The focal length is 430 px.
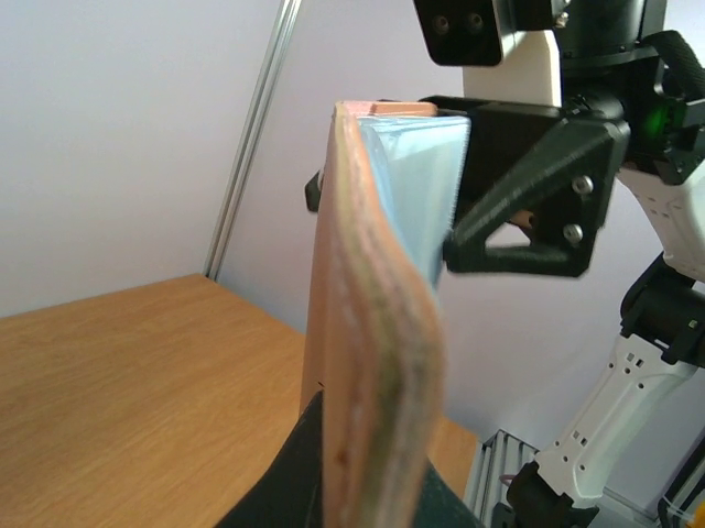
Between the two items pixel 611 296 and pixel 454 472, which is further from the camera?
pixel 611 296

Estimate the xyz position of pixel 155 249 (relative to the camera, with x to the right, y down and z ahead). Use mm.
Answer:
(-386, -23, 859)

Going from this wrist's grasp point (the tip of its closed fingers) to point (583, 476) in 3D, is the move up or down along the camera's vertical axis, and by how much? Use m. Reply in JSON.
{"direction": "down", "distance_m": 0.198}

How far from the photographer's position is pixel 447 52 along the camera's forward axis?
20.3 centimetres

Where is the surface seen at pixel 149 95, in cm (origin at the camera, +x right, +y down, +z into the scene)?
(-32.5, -27.0, 69.7)

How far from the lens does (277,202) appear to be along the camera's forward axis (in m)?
0.953

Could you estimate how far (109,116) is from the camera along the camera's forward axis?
65.3 cm

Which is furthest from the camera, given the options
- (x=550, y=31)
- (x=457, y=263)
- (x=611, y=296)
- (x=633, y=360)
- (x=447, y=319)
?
(x=447, y=319)

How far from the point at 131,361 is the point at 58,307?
0.177 meters

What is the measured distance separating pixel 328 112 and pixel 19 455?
0.732m

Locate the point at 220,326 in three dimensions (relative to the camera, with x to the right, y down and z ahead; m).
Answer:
(-0.247, 0.126, 0.830)

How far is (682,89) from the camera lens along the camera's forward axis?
247 mm

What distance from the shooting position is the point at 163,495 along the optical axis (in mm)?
470

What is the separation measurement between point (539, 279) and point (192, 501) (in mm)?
633

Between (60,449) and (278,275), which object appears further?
(278,275)

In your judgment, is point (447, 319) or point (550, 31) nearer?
point (550, 31)

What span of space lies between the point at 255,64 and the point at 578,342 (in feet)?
2.682

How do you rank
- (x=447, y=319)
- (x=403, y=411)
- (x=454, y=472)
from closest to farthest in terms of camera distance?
(x=403, y=411) < (x=454, y=472) < (x=447, y=319)

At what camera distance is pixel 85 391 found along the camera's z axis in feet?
1.856

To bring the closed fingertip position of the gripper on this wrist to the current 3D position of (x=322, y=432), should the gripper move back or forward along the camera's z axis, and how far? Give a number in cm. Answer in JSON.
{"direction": "back", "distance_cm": 2.3}

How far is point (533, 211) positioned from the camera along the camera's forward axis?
7.21 inches

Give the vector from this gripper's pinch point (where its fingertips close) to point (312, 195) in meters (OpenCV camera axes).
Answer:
(-0.018, -0.065, 0.109)

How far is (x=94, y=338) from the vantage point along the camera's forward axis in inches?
26.30

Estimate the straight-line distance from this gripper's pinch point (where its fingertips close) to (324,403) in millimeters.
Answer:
15

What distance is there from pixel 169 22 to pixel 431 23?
632 millimetres

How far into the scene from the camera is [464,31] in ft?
0.623

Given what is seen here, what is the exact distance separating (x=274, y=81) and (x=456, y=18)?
79.8 centimetres
